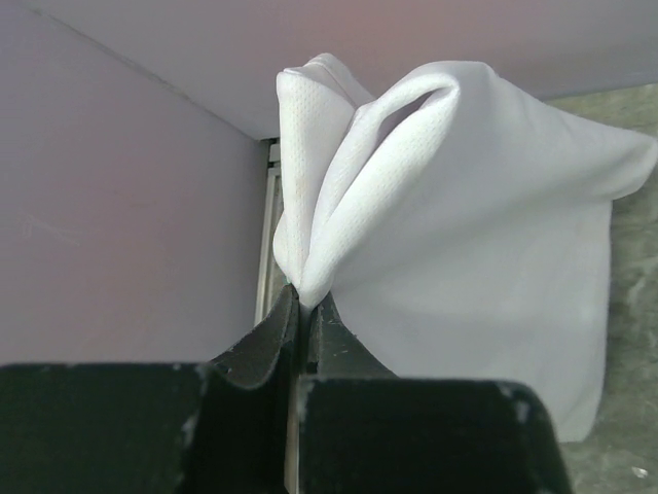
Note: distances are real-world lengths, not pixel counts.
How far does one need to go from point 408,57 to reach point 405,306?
212 millimetres

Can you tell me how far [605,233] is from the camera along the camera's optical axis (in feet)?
0.80

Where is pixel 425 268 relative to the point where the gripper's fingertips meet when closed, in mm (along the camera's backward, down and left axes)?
(-20, -10, -47)

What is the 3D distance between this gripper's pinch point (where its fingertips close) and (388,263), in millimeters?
32

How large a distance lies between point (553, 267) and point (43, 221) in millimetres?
348

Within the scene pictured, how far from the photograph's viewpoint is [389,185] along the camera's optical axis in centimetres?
12.2

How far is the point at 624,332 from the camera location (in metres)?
0.28

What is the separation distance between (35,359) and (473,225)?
317 mm

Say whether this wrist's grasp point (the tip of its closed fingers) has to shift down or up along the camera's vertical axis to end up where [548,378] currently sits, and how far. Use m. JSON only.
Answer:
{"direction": "down", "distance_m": 0.057}

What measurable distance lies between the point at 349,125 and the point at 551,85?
257 mm

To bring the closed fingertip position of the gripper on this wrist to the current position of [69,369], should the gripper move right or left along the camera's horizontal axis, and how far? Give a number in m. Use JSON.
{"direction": "left", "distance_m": 0.016}

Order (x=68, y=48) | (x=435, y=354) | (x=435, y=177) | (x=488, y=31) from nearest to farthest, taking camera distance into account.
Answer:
(x=435, y=177) → (x=435, y=354) → (x=488, y=31) → (x=68, y=48)

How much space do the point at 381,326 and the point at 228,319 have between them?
1.090 feet

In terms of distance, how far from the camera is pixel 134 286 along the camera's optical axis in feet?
1.19

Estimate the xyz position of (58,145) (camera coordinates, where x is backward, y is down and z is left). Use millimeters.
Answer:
(-306, -80, 207)

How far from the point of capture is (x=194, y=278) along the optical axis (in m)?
0.42

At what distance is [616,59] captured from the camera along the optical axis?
27.4 centimetres

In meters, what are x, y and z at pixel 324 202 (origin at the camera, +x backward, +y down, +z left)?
(-0.130, -0.015, 0.001)

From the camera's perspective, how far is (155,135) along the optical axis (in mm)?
380

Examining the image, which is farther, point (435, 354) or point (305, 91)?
point (435, 354)

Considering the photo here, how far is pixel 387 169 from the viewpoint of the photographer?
122mm

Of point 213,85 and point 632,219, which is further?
point 213,85

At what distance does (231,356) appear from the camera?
8.5 centimetres

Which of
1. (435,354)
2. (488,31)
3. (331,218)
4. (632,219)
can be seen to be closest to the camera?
(331,218)

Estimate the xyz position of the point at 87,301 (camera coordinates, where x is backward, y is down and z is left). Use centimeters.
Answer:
(-32.6, 4.2, 19.6)

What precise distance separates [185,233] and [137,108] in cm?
12.4

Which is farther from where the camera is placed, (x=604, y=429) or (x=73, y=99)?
(x=73, y=99)
